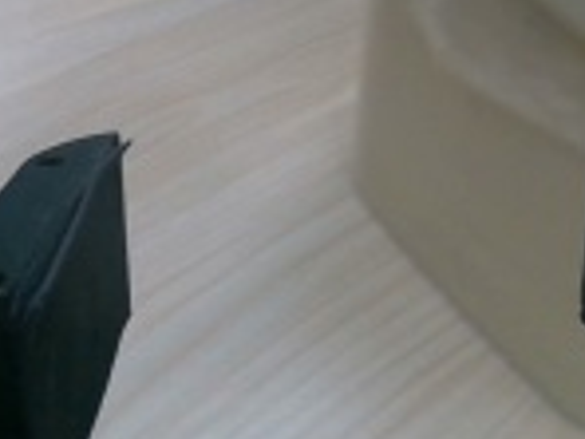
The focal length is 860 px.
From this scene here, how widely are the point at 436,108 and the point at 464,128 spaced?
1.1 centimetres

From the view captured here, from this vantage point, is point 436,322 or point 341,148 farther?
point 341,148

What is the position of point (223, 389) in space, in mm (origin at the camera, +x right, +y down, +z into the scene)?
(-21, 52, 269)

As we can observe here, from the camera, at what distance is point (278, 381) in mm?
272

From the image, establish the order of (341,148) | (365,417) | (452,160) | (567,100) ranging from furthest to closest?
(341,148), (365,417), (452,160), (567,100)

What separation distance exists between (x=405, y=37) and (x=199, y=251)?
10.6 centimetres

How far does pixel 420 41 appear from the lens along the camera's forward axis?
23.0cm

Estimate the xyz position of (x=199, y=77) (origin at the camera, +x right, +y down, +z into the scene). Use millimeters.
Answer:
(-37, -57, 342)

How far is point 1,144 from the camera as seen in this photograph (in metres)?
0.317

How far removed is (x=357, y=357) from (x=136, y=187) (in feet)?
0.326

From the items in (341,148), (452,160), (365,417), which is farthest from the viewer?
(341,148)

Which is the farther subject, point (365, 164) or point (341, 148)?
point (341, 148)

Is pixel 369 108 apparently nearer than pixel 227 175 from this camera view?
Yes

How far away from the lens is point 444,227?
269mm

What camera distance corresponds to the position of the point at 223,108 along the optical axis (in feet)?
1.095

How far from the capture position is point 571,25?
17.5 cm

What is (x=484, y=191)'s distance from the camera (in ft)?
0.790

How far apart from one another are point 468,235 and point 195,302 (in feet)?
0.299

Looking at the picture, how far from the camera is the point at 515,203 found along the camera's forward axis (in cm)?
23.2

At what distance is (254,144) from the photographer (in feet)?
1.065

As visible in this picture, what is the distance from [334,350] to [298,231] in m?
0.046

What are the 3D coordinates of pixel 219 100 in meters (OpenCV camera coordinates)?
(-0.029, -0.047, 0.335)

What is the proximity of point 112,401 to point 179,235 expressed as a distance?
0.205 ft
